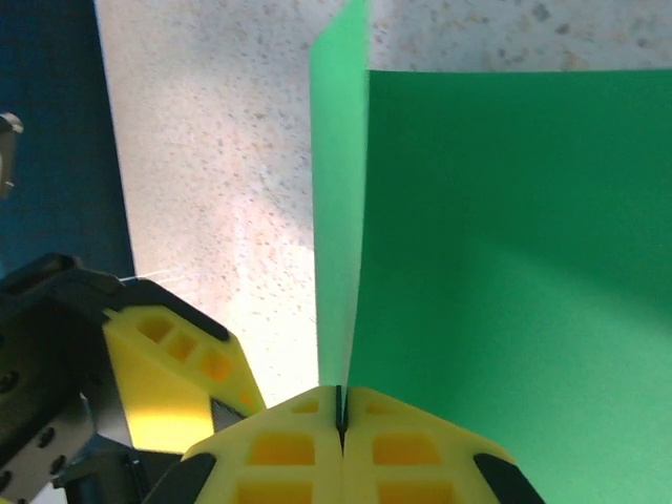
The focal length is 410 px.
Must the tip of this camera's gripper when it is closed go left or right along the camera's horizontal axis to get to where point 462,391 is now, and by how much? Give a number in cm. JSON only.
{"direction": "right", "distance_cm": 4.1}

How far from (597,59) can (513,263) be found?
0.054 metres

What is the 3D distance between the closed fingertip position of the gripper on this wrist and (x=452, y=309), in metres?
0.057

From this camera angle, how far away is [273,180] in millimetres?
231

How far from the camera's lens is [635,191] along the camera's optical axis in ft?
0.301

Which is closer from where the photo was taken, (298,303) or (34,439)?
(34,439)

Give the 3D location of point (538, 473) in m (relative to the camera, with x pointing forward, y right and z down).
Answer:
(0.125, 0.061, 0.066)

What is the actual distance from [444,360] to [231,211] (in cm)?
19.8

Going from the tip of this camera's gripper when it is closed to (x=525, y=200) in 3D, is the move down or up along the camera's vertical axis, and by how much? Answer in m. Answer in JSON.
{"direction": "up", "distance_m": 0.050}

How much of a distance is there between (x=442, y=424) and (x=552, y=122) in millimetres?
78

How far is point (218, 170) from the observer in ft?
0.963

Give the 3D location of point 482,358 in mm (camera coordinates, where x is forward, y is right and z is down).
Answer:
(130, 46, 32)

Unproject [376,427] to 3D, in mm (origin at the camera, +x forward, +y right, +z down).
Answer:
(70, 7, 29)

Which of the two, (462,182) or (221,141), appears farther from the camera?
(221,141)

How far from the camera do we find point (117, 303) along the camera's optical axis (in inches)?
5.27

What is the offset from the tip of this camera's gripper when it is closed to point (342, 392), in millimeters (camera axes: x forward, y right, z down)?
(-8, 0, -6)

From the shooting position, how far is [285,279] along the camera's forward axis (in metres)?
0.241

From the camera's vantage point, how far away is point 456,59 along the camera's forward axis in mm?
124

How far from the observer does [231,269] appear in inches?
12.21

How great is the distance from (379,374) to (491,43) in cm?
11.9

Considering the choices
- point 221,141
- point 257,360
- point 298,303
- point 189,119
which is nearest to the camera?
point 298,303

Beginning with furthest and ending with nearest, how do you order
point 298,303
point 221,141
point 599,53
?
point 221,141 → point 298,303 → point 599,53

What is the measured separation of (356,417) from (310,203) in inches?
5.66

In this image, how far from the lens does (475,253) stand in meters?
0.124

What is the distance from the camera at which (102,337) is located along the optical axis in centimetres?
12.8

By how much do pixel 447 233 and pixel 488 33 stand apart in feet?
0.191

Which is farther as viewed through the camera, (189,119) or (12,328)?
(189,119)
